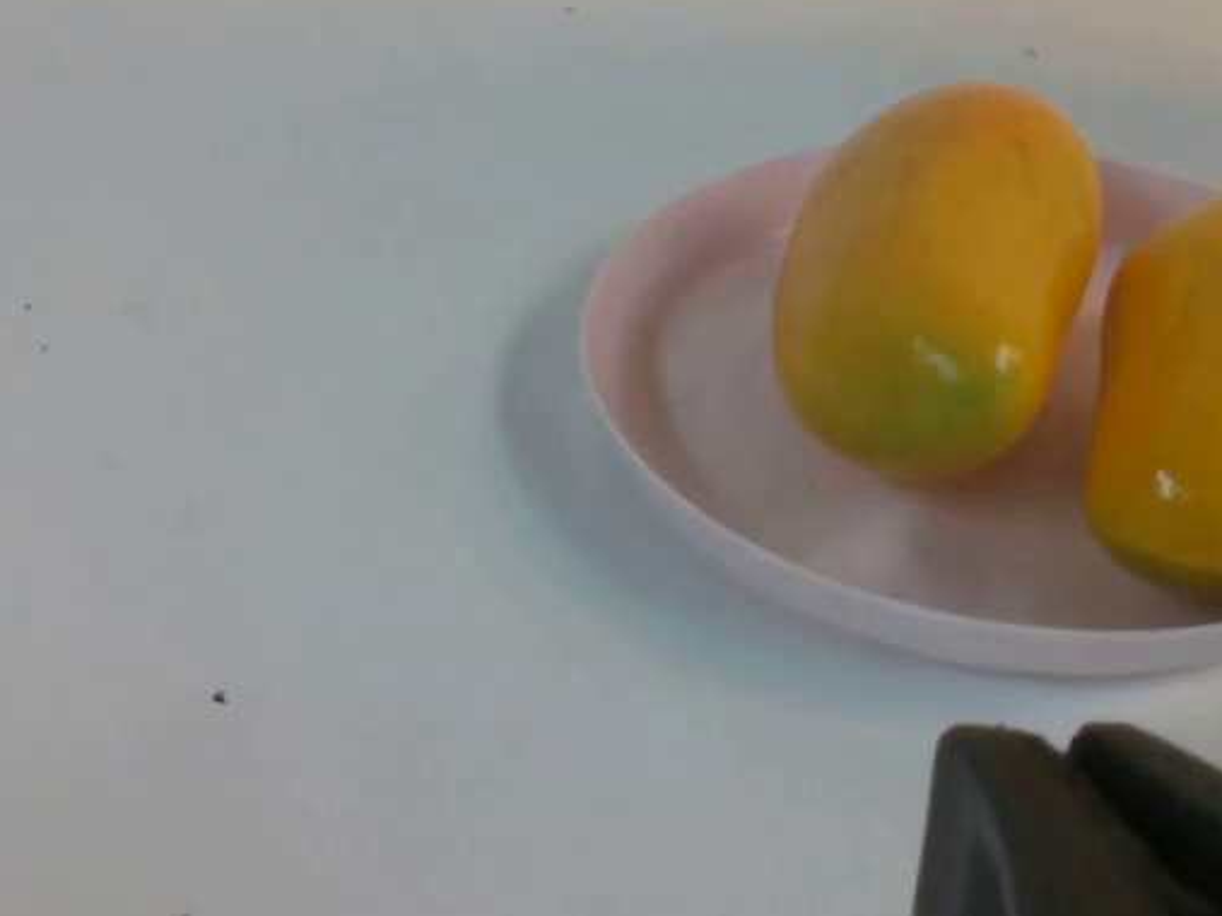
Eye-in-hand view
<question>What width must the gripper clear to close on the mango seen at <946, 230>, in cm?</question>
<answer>It measures about 6.3 cm.</answer>
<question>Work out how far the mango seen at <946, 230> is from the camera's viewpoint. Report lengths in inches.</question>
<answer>Approximately 11.4 in.</answer>
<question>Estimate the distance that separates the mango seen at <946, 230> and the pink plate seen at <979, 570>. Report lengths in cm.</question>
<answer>Around 7.0 cm.</answer>
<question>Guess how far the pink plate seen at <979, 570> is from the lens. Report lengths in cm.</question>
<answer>Depth: 30.6 cm.</answer>
